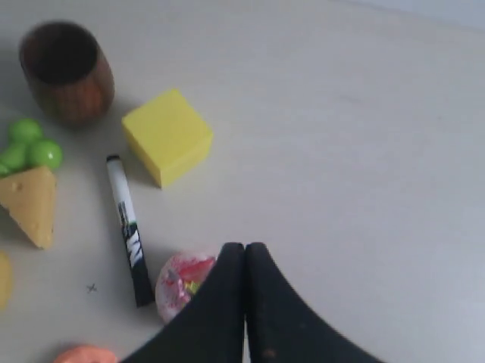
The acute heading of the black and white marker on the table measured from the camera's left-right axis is 73 degrees.
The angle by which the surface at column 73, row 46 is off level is 71 degrees.
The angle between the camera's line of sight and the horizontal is 73 degrees.
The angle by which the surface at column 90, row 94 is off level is 84 degrees.
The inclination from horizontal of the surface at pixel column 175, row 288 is 33 degrees.
